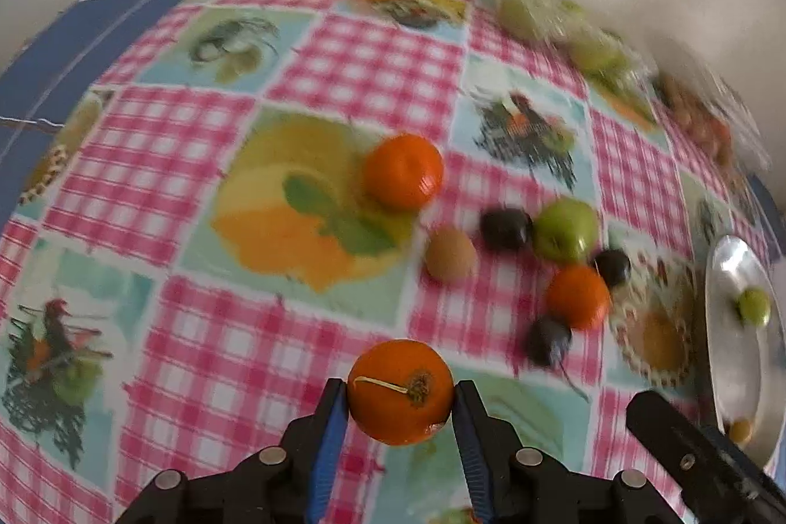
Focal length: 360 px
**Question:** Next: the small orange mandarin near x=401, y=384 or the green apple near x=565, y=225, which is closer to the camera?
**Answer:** The small orange mandarin.

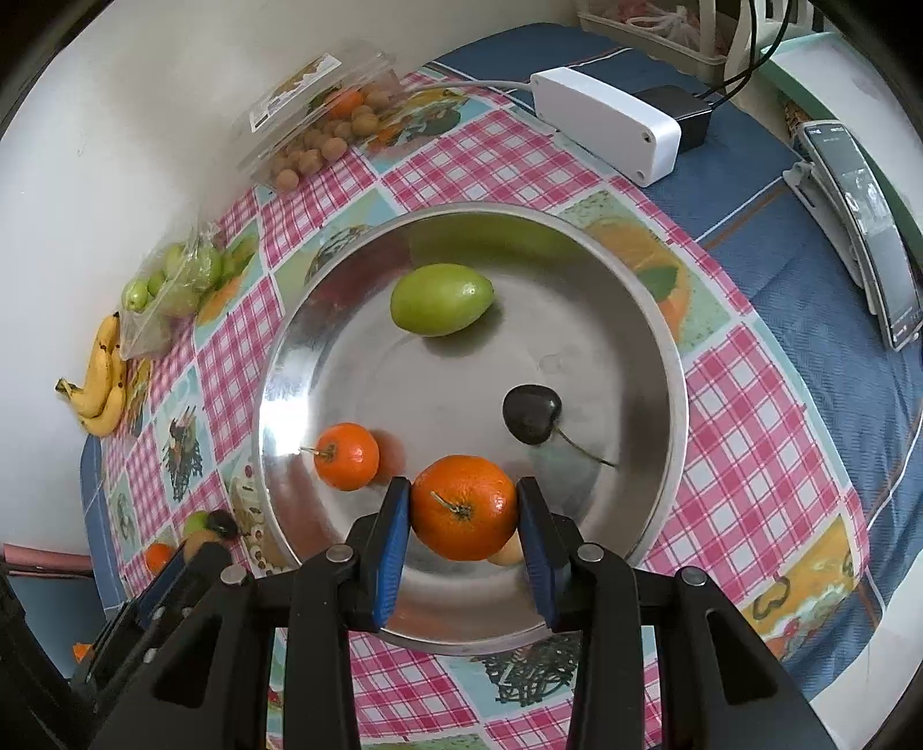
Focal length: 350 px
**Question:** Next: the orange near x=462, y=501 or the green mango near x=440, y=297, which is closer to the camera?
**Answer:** The orange.

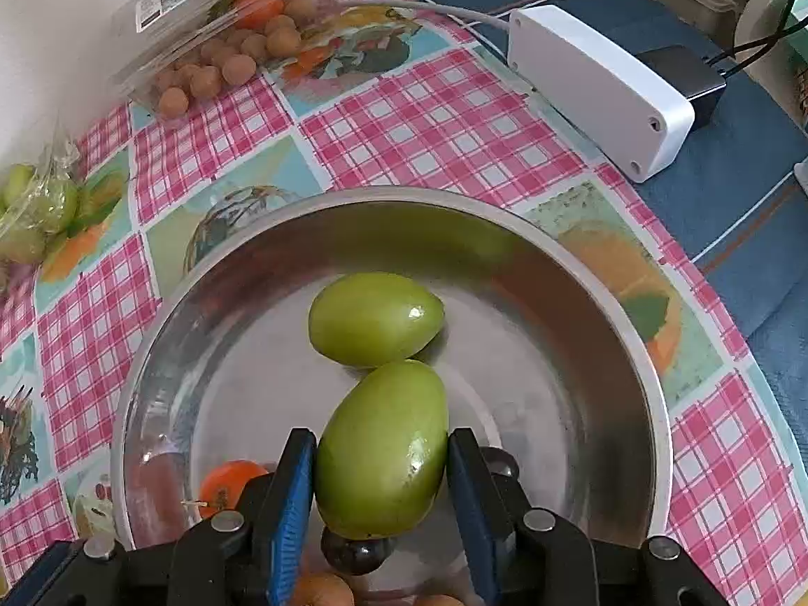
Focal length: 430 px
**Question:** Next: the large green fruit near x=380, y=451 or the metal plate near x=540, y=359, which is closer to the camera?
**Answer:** The large green fruit.

